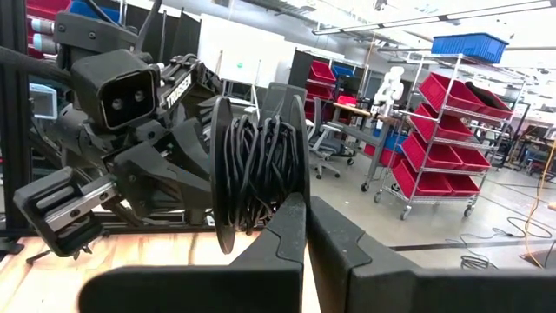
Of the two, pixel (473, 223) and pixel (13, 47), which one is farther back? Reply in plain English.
Of pixel (473, 223) and pixel (13, 47), the one sitting further away is pixel (473, 223).
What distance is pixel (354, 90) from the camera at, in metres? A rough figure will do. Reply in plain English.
Pixel (354, 90) appears at a camera distance of 4.8 m.
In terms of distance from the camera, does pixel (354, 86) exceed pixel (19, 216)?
yes
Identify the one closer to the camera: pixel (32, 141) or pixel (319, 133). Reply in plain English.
Between pixel (32, 141) and pixel (319, 133), the one more in the foreground is pixel (32, 141).
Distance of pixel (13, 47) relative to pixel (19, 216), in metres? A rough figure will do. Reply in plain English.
The direct distance between pixel (19, 216) and pixel (13, 47) works out to 0.3 m.
